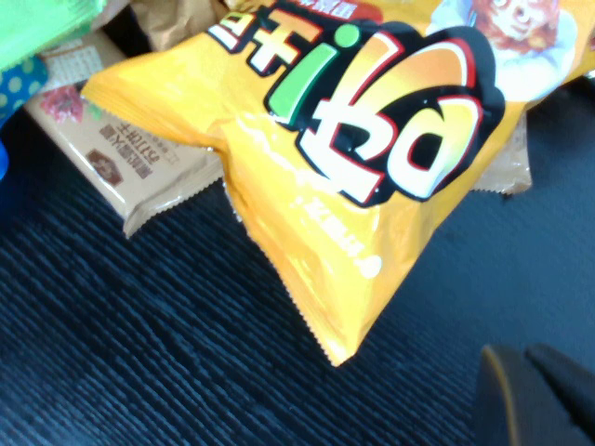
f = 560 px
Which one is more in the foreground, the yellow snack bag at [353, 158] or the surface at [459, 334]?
The yellow snack bag at [353, 158].
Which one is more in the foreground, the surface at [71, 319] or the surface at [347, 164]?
The surface at [347, 164].
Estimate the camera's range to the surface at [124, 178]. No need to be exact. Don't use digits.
Twenty-seven centimetres.
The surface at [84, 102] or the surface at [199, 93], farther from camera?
The surface at [84, 102].
